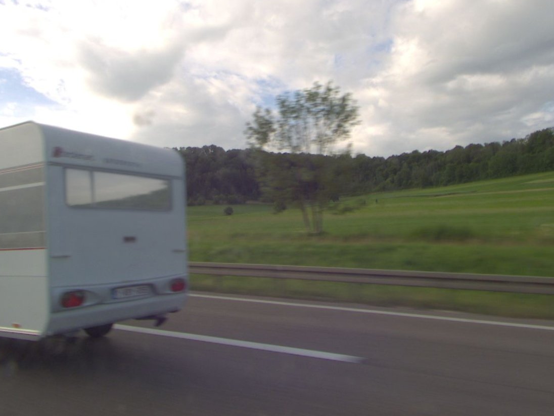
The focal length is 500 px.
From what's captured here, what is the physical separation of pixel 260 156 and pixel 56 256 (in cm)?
2872

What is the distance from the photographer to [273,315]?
9112 millimetres

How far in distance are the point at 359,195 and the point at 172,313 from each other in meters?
27.9

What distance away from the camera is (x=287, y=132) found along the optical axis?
105 feet

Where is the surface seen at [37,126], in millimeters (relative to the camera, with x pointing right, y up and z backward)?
(-2353, 764, -4819)

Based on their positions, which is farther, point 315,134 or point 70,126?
point 315,134

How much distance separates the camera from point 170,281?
181 inches

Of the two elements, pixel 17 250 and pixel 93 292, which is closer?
pixel 93 292

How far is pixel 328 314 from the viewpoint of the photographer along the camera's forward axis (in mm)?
9377

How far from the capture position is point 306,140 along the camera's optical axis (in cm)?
3099

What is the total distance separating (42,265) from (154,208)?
1284 millimetres

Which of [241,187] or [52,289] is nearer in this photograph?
[52,289]

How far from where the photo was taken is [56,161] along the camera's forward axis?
4.64 metres

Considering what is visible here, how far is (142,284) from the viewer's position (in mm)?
4269

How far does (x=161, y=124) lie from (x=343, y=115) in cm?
2563

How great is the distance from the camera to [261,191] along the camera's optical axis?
1160 inches

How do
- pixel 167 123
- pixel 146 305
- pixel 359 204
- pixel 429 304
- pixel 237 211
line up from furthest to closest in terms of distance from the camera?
1. pixel 359 204
2. pixel 429 304
3. pixel 237 211
4. pixel 167 123
5. pixel 146 305

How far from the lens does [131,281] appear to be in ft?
13.7

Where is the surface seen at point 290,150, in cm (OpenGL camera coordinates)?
(87, 368, -3324)

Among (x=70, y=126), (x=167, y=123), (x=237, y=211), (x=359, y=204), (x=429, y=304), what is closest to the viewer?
(x=70, y=126)

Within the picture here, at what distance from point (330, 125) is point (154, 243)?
2932 cm

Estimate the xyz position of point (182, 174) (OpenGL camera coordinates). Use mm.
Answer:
(-928, 312, -4823)

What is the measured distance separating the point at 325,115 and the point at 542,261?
16717 millimetres
